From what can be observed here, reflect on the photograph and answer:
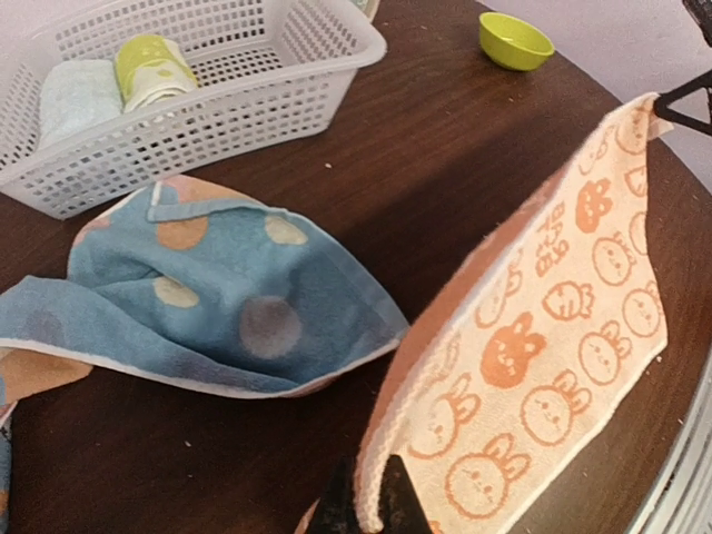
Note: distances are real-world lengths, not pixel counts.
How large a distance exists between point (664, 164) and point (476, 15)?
401mm

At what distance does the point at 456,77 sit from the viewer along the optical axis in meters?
0.416

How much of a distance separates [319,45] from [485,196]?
215 millimetres

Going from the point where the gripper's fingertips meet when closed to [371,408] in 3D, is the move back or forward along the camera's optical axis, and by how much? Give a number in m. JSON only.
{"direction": "forward", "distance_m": 0.144}

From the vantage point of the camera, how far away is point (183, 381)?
8.03 inches

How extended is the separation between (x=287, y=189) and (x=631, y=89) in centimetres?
63.3

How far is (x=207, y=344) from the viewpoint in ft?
0.736

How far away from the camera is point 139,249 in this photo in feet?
0.769

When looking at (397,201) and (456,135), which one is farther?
(456,135)

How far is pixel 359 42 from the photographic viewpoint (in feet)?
0.849

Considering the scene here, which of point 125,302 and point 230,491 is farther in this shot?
point 125,302

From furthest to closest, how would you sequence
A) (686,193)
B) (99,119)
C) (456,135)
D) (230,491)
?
1. (686,193)
2. (456,135)
3. (99,119)
4. (230,491)

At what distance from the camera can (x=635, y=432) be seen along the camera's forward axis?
0.247 m

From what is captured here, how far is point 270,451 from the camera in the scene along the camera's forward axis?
8.57 inches

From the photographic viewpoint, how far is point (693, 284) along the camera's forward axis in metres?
0.330

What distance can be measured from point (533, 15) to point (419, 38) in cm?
32.2

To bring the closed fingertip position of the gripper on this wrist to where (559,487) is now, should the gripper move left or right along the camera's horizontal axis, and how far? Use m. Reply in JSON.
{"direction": "right", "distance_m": 0.143}

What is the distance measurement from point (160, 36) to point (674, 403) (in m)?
0.654

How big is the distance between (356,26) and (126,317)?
0.926 feet

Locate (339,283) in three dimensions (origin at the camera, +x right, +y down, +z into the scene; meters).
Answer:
(-0.018, 0.003, 0.265)

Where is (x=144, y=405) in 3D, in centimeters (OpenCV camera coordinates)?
(-15.2, 8.7, 21.6)

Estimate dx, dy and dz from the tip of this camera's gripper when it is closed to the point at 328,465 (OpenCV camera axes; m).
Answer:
(-0.025, 0.067, 0.125)

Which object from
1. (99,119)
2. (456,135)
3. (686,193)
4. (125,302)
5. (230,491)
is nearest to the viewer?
(230,491)

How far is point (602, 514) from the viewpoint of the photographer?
21.5 centimetres

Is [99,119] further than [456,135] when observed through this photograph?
No

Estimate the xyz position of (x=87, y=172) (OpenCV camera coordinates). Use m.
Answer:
(-0.209, -0.079, 0.221)

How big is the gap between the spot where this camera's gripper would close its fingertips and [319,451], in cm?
14.4
